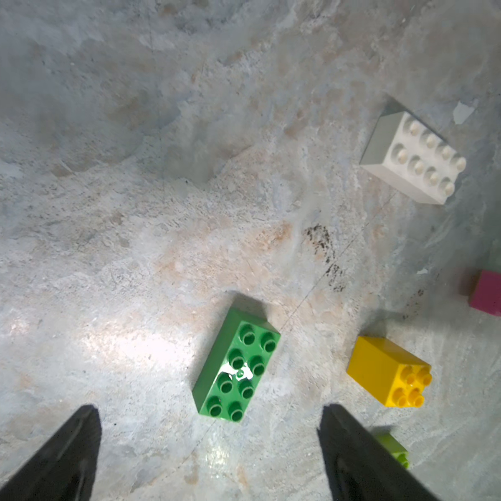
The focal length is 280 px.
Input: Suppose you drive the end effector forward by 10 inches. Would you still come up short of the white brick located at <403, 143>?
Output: No
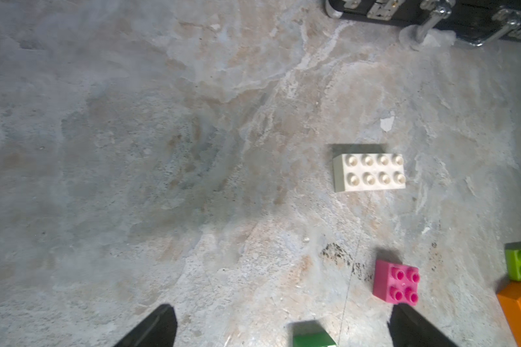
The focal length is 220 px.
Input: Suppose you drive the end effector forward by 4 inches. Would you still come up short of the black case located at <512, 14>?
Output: Yes
